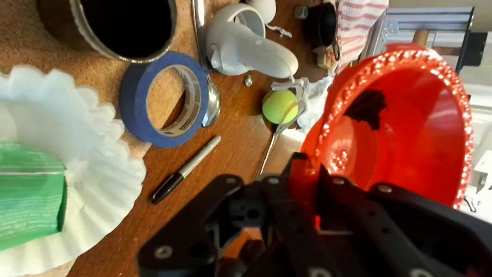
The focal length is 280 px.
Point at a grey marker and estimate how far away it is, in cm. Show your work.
Location: (188, 169)
Opposite edges: (151, 202), (218, 136)
Apparent size = sqrt((218 - 151)^2 + (202 - 136)^2) = 94 px
Real size ≈ 13.2 cm
Depth = focal length * real size / apparent size = 280 * 13.2 / 94 = 39.3 cm
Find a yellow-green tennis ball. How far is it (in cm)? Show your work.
Location: (280, 106)
Opposite edges: (261, 107), (298, 107)
Apparent size = 298 - 261 = 37 px
Real size ≈ 6.4 cm
Depth = focal length * real size / apparent size = 280 * 6.4 / 37 = 48.4 cm
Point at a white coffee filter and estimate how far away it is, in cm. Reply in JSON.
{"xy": [104, 169], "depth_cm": 26.3}
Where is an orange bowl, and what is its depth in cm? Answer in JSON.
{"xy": [424, 142], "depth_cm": 18.6}
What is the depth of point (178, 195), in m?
0.39
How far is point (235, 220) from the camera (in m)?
0.12
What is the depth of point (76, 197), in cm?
25.9
